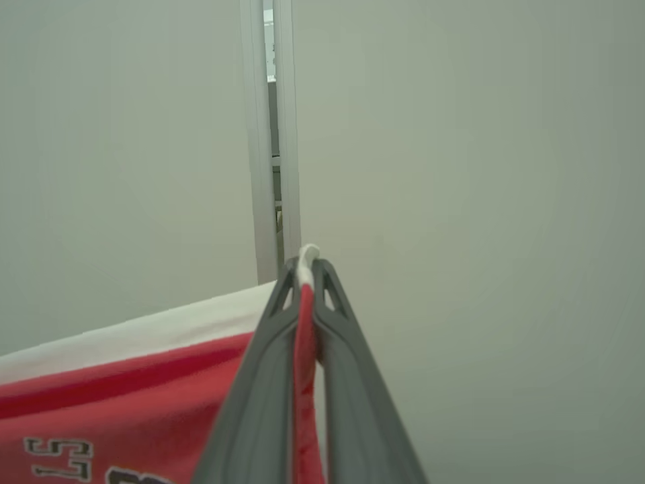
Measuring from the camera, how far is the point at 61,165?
618 mm

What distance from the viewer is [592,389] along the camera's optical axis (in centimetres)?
54.3

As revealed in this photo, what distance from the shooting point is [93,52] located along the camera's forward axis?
0.580 metres

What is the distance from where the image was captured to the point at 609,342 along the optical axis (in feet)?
1.750

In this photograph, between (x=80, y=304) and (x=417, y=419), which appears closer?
(x=417, y=419)

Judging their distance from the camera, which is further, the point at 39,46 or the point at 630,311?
the point at 39,46

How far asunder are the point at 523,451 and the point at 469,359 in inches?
7.13

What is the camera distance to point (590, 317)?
53.3 cm

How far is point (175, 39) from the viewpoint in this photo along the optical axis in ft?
1.836

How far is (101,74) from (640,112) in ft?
2.923

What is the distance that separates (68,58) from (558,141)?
868mm

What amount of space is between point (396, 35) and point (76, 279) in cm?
75.4

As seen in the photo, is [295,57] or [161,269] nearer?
[295,57]

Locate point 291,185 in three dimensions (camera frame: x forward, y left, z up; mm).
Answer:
(573, 53, 97)

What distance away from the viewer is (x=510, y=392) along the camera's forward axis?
56.0 cm

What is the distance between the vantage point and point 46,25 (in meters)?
0.584

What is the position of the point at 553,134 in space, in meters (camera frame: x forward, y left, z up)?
(0.514, -0.345, 0.160)

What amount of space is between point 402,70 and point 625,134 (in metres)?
0.337

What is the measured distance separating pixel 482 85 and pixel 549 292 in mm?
335

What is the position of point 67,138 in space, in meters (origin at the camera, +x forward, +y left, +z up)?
(0.610, 0.504, 0.206)

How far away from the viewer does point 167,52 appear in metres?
0.565
